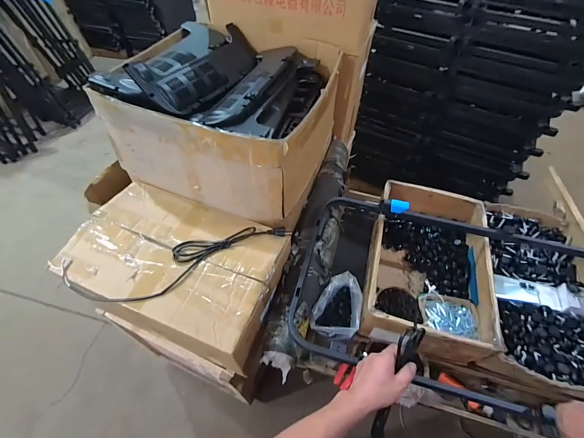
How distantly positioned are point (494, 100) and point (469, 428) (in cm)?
146.7

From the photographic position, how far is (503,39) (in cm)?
120.7

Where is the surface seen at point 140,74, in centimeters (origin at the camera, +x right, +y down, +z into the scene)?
(-37.3, -35.6, 73.5)

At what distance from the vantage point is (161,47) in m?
0.925

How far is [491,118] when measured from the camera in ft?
4.637

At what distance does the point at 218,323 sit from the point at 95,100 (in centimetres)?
64.3

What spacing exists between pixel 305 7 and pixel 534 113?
1133 millimetres

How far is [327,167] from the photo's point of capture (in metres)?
1.100

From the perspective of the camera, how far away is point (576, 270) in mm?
955

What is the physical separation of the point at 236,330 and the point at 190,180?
0.437 metres

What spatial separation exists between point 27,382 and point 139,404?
0.619 meters

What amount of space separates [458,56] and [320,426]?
151.7cm

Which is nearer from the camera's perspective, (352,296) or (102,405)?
(352,296)

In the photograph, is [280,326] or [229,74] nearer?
[280,326]

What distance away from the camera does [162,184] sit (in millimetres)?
926

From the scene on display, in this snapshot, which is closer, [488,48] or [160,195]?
[160,195]

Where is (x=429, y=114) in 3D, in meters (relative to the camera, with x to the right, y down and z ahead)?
(0.720, -0.548, 1.540)

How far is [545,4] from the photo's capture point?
1078mm

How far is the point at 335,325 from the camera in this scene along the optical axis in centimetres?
84.7

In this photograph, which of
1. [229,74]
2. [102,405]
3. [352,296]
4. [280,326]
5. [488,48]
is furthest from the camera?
[102,405]

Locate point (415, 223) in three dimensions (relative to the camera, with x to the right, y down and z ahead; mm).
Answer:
(462, 14, 1101)

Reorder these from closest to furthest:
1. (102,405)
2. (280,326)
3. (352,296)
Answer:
(280,326) < (352,296) < (102,405)

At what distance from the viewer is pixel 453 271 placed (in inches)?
39.24
